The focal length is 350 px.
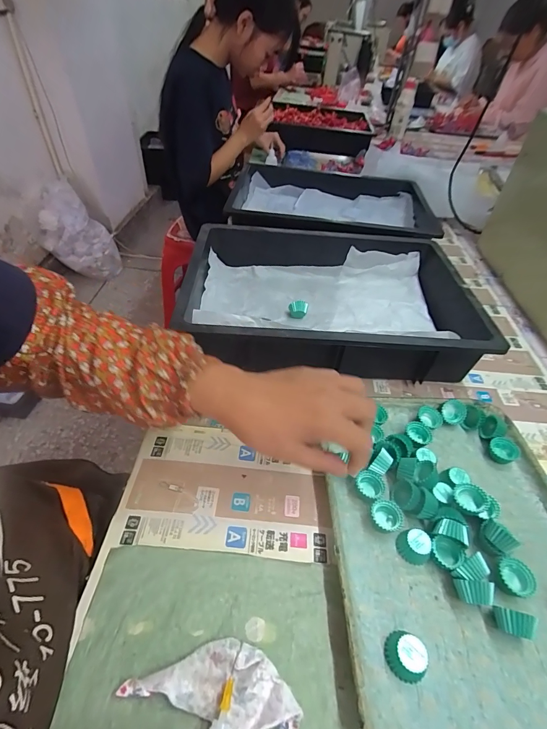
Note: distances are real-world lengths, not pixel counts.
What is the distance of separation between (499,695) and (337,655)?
0.128 metres

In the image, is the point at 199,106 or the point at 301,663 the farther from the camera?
the point at 199,106

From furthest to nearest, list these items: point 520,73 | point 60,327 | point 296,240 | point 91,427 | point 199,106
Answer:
point 520,73
point 91,427
point 199,106
point 296,240
point 60,327

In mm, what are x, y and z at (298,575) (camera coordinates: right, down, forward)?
(24, 198, 326)

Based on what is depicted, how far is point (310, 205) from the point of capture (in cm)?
97.1

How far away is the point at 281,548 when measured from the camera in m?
0.343

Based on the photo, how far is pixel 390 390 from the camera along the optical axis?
515mm

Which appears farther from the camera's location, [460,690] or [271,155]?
[271,155]

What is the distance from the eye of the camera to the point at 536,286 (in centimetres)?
81.7

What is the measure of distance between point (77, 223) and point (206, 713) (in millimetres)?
2015

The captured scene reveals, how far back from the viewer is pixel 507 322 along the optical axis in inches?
25.87

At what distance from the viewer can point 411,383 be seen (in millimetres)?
520

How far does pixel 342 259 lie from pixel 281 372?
16.89 inches

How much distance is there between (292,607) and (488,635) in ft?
0.564

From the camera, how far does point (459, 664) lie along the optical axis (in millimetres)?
285

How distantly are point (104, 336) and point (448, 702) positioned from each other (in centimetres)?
41.9

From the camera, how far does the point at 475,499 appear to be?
36.6 cm

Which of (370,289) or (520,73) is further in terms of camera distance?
(520,73)

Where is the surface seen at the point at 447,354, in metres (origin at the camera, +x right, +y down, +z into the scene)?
(0.231, -0.014, 0.462)

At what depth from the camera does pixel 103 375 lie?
318mm

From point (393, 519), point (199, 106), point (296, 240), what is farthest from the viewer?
point (199, 106)

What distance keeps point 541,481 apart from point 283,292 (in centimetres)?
47.4

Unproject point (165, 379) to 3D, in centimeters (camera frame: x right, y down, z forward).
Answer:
(-9.7, 1.4, 31.3)
